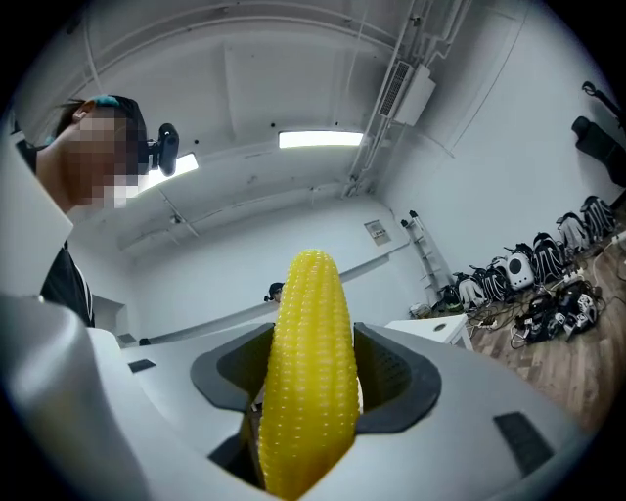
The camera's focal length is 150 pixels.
the point at (405,154) distance to camera: 2.35 m
the point at (251,202)/the point at (398,177) farther from lens: The point at (398,177)
nearer the camera, the point at (402,203) or the point at (226,141): The point at (226,141)
lens-to-point at (332,193) distance: 3.13 m
the point at (398,177) → the point at (332,193) length: 1.49 m
lens-to-point at (336,185) distance: 2.98 m
line length the point at (405,154) to the point at (251,202): 3.07 m
